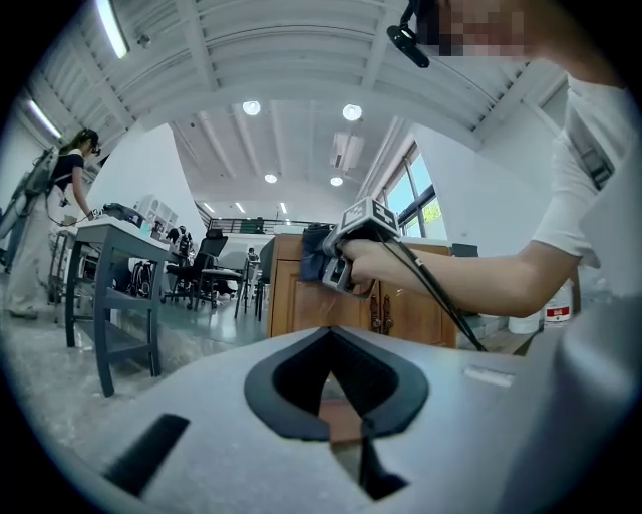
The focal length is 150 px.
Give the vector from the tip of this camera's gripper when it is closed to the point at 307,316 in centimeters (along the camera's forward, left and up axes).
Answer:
(25.0, 5.2, -10.6)

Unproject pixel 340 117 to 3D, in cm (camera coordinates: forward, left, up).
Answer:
(394.8, -50.9, 442.6)

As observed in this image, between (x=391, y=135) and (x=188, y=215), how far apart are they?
6.384 meters

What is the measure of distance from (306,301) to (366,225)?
246 mm

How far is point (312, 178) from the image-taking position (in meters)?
6.824

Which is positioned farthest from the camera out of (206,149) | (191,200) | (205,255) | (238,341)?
(206,149)

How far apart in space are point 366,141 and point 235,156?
5.711 m

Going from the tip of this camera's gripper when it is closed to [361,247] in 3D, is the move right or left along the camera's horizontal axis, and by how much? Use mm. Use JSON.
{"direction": "right", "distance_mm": 49}

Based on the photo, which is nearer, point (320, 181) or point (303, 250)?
point (303, 250)

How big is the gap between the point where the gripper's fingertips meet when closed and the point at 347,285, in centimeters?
13.5

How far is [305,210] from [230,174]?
4.373 m

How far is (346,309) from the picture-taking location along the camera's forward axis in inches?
14.61

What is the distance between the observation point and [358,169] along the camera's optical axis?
226.24 inches

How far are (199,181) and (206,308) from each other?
25.536 feet

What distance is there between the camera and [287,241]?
39.3 centimetres

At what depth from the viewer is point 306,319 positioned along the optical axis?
0.357m

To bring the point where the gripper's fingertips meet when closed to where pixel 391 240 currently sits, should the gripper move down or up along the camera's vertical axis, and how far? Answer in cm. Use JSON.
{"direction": "up", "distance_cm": 7.2}

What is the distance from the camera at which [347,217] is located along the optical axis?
0.258 m

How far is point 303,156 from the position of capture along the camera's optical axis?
580.3cm

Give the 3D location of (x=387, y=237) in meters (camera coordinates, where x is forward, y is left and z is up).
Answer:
(0.221, -0.096, 0.024)

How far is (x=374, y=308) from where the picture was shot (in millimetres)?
372

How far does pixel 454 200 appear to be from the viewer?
217.6cm

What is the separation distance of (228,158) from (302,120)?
3.982 m

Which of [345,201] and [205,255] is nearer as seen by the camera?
[205,255]

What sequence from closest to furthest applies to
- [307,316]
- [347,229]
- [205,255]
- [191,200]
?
[347,229] → [307,316] → [205,255] → [191,200]

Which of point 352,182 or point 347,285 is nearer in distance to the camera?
point 347,285

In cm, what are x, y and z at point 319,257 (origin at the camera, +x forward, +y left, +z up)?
(35.3, 1.3, -1.0)
